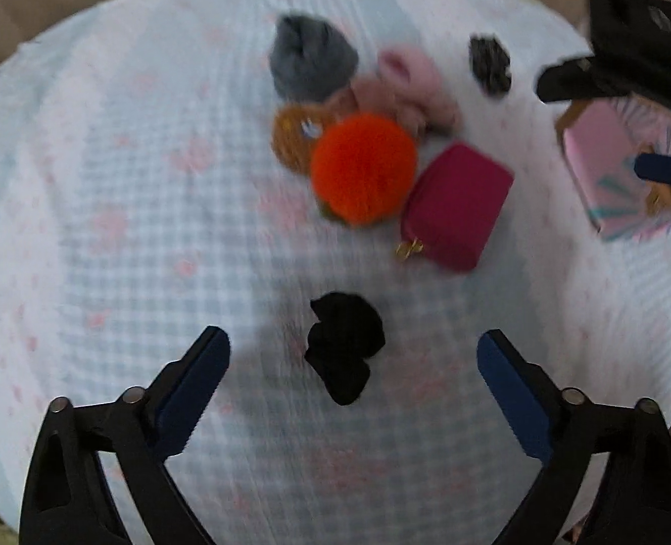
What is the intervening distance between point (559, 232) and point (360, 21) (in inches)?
18.01

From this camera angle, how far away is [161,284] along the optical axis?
24.7 cm

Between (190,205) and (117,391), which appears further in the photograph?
(190,205)

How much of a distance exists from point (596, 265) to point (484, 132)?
237mm

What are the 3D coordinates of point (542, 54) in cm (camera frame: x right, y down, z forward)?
(45.4, -47.7, 44.1)

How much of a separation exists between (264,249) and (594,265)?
1.320 ft

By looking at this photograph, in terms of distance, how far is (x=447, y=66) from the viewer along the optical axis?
384mm

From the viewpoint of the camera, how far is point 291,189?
28.9cm

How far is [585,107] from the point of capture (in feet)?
0.826

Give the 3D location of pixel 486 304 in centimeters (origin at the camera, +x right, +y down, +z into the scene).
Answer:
(14.6, 3.3, 27.5)

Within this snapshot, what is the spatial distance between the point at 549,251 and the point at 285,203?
0.989ft

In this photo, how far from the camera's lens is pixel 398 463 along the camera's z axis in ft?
0.724

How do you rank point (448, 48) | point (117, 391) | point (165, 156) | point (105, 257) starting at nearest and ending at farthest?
point (117, 391) < point (105, 257) < point (165, 156) < point (448, 48)

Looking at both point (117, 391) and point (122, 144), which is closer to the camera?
point (117, 391)

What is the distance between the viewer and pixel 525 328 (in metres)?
0.270

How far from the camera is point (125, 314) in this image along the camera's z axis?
0.765 feet

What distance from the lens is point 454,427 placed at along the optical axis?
233 millimetres

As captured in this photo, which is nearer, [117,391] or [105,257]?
[117,391]

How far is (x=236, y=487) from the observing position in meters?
0.201

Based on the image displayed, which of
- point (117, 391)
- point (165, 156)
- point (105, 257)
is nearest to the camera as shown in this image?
point (117, 391)

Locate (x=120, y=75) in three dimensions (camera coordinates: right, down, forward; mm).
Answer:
(-343, -294, 318)

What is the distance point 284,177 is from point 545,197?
31.9 cm

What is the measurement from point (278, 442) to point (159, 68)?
49.2cm
